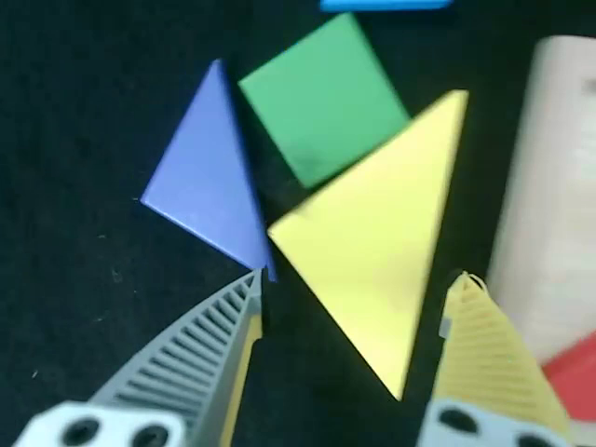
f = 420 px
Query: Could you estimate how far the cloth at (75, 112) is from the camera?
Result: 127 millimeters
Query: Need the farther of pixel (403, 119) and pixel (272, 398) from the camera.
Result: pixel (272, 398)
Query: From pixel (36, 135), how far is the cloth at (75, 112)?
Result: 15 millimeters
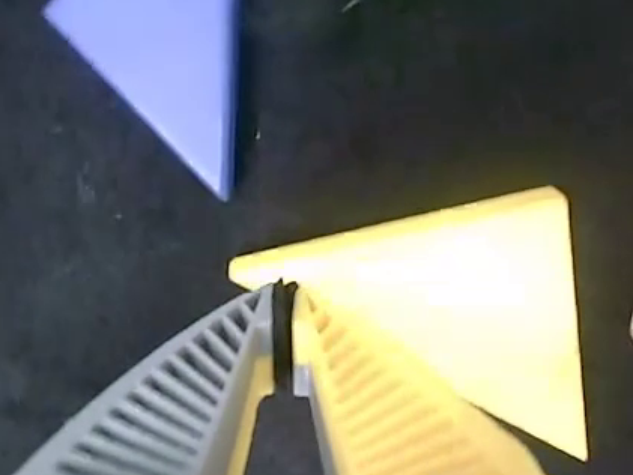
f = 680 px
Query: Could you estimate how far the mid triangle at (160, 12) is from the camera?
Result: 117 millimeters
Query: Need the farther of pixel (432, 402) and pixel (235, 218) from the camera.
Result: pixel (235, 218)
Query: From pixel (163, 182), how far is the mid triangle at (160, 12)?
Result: 36 millimeters
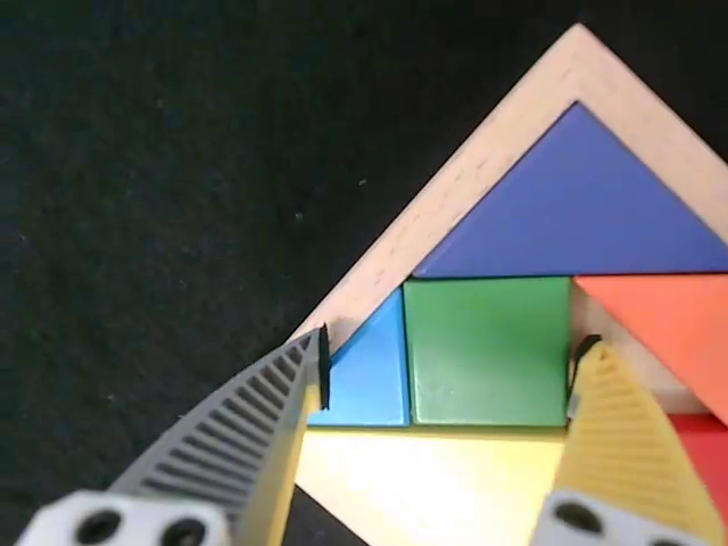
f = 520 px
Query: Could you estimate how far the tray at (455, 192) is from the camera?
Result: 112 millimeters
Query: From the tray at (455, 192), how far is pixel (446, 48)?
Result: 30 millimeters
